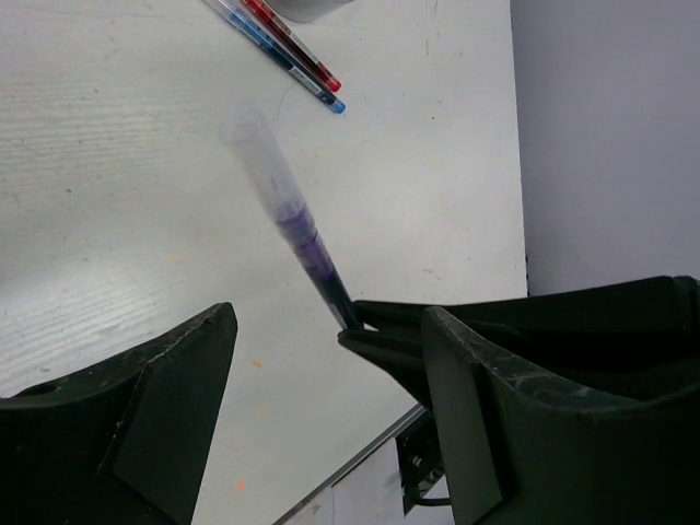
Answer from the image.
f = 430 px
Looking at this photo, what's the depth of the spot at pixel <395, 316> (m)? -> The depth is 0.183 metres.
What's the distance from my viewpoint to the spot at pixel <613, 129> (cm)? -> Roughly 54.8 centimetres from the viewpoint.
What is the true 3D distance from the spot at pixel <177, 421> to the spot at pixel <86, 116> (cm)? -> roughly 21.0 centimetres
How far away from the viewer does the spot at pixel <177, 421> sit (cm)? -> The camera is 9.8 centimetres from the spot at pixel <177, 421>.
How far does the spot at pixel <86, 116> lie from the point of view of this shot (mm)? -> Somewhere near 236 millimetres.
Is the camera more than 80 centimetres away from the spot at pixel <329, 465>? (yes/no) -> no
